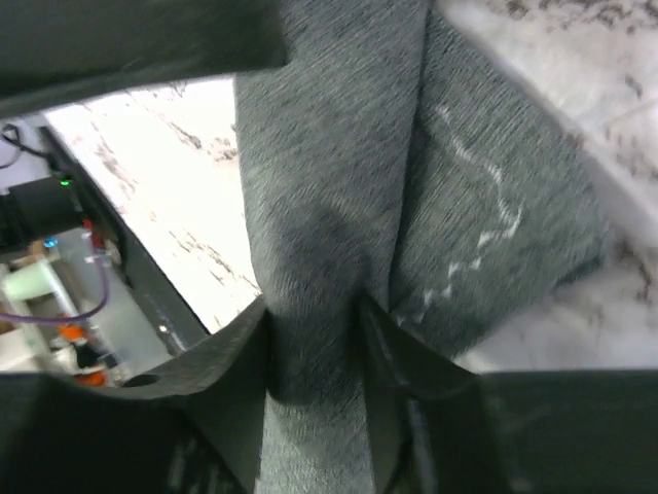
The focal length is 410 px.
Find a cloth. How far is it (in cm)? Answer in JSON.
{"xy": [405, 179], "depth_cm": 12.5}
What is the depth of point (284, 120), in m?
0.120
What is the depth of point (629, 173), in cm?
8.7
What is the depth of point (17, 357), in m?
2.016
